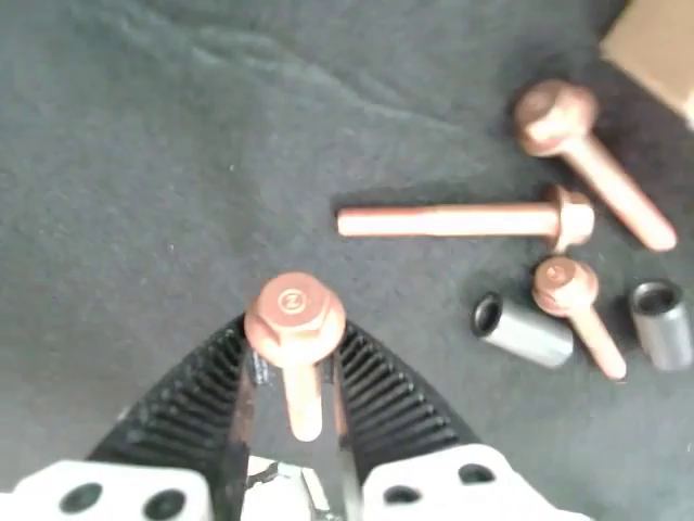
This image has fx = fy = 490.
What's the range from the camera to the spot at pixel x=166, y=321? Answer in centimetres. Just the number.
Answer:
18.5
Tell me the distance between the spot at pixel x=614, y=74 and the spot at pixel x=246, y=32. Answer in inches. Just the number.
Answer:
3.3
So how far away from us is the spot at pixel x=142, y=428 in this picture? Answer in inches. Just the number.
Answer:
3.4
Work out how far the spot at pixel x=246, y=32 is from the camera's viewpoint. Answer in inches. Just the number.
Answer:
4.5
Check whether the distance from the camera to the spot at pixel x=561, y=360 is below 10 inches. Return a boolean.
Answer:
true
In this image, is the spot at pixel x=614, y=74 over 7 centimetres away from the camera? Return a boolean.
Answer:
true
